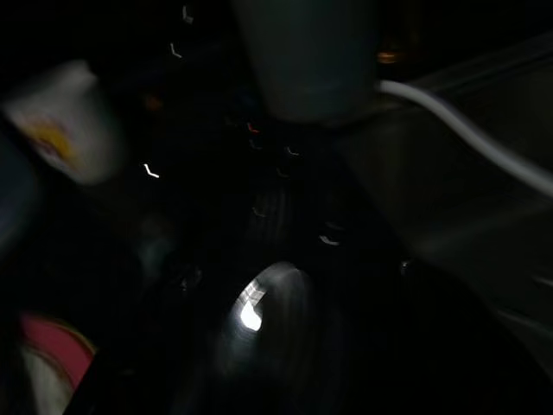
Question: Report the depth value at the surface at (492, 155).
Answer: Approximately 33.3 cm.

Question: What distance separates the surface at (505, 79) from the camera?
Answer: About 33.9 cm.

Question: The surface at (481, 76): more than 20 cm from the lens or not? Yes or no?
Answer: Yes

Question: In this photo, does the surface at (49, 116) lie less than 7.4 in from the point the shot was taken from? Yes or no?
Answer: No

